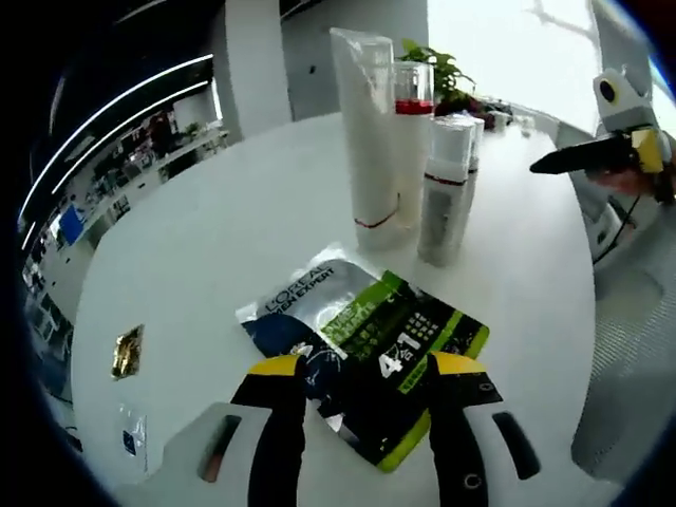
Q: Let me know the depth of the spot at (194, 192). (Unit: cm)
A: 40.9
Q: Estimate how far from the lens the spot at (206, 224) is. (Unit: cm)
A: 28.5
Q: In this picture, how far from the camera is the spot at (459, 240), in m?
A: 0.188
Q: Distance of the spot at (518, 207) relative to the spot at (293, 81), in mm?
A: 3418
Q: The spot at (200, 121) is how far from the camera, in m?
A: 3.196
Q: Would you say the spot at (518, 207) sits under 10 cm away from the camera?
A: no
